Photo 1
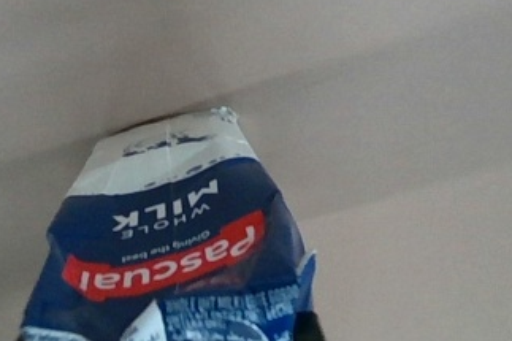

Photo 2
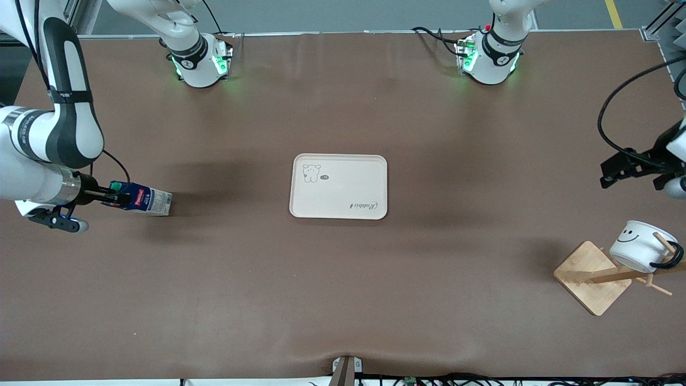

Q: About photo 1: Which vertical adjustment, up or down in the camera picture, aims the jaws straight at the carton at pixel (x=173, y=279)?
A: up
